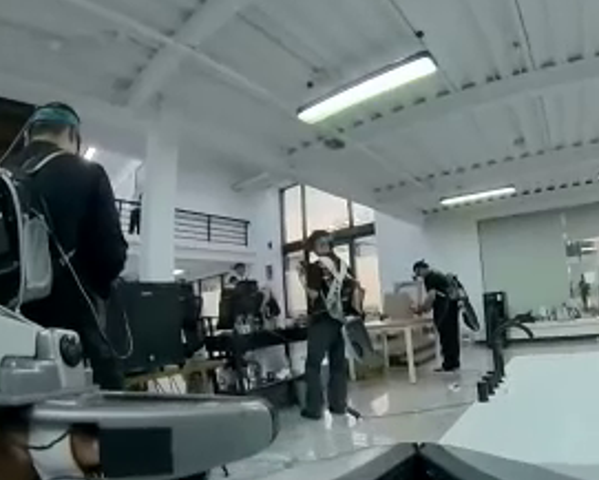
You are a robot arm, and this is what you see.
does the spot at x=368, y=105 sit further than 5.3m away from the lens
no
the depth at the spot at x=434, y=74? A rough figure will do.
It's roughly 2.5m from the lens.
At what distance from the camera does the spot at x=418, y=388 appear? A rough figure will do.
Maybe 3.2m.
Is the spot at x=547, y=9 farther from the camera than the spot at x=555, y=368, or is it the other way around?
The farther one is the spot at x=547, y=9.
